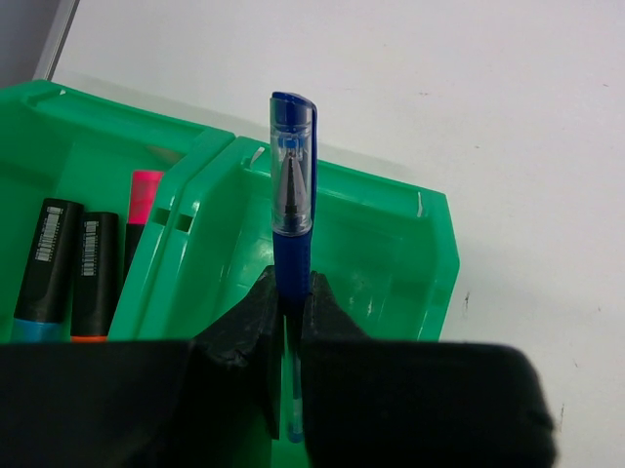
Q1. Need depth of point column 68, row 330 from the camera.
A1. 23.0 centimetres

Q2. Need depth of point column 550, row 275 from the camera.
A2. 23.3 centimetres

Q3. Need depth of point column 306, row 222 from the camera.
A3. 10.0 centimetres

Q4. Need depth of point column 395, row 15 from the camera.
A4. 25.0 centimetres

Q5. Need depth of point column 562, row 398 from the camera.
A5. 22.7 centimetres

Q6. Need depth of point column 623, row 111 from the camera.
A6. 24.1 centimetres

